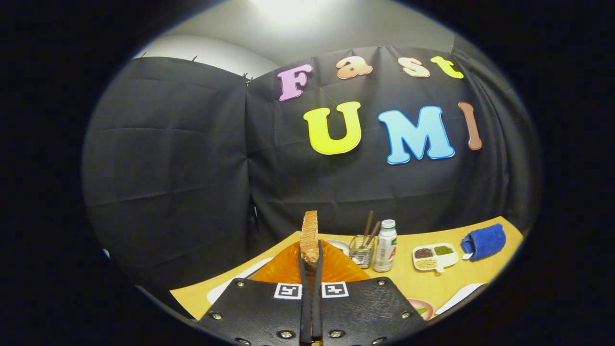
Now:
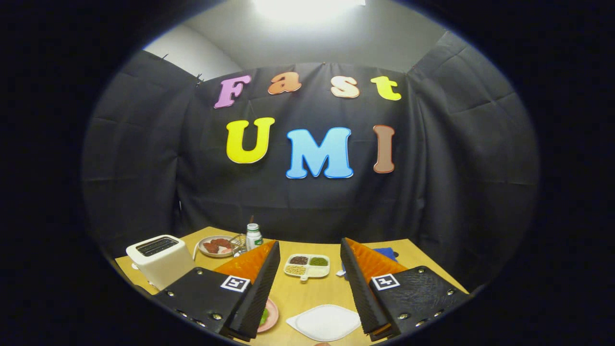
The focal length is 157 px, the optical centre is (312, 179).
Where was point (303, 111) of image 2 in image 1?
[386, 92]
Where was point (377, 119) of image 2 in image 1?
[457, 97]
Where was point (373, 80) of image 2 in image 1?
[432, 60]
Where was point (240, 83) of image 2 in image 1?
[301, 73]
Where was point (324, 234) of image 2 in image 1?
[433, 222]
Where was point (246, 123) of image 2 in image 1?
[327, 110]
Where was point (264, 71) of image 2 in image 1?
[322, 59]
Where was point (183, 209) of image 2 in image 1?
[260, 215]
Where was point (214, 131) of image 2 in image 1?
[289, 124]
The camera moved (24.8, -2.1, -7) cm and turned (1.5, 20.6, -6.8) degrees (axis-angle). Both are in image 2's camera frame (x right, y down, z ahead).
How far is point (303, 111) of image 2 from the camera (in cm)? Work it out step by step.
In image 1: (386, 92)
Lens distortion: too large to triangulate
Estimated depth ≈ 82.4 cm
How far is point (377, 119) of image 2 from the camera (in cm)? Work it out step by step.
In image 1: (457, 97)
Lens distortion: too large to triangulate
Estimated depth ≈ 79.4 cm
